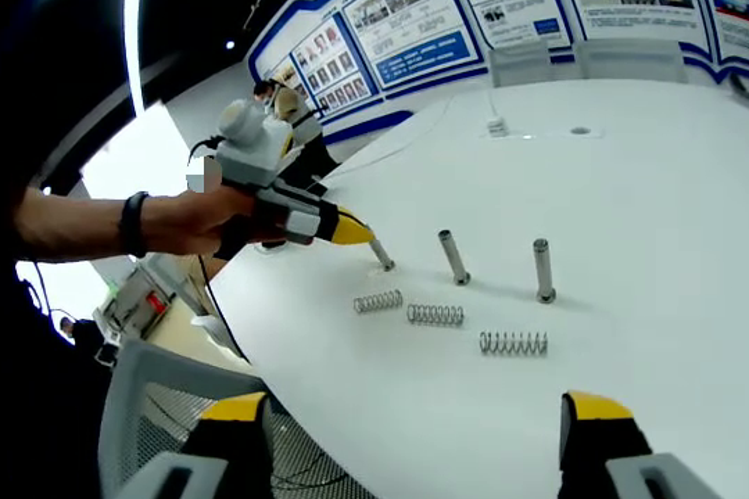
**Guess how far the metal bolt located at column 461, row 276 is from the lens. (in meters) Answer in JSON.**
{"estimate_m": 0.276}

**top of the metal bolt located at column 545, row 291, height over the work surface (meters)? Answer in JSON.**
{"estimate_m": 0.057}

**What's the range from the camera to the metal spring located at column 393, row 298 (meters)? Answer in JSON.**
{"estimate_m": 0.298}

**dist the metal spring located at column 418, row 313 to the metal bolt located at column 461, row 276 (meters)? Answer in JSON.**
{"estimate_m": 0.054}

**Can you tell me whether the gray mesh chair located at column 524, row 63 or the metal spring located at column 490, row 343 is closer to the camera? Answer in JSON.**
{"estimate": "metal spring"}

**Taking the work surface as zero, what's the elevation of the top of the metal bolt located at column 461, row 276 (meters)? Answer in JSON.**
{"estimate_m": 0.056}

